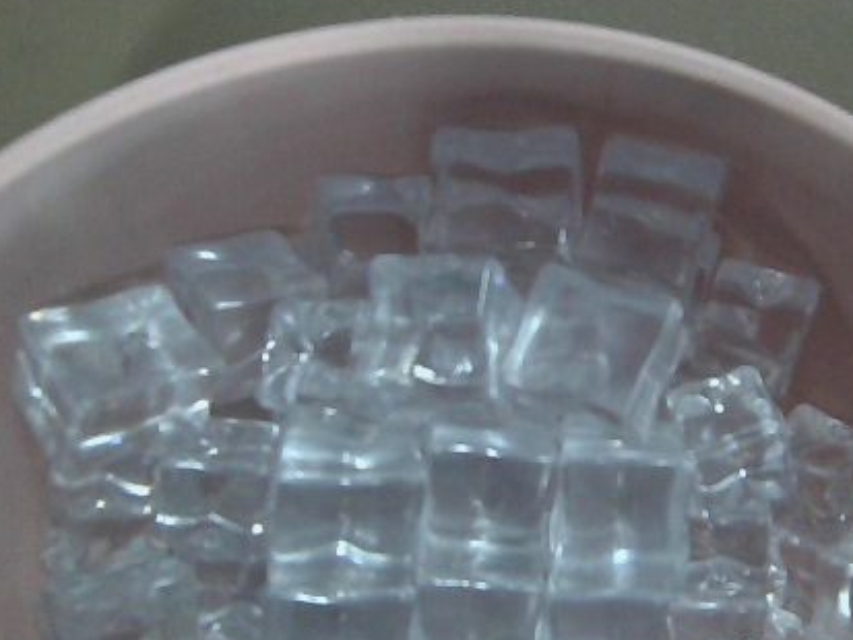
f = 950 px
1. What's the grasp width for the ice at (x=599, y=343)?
~0.028 m
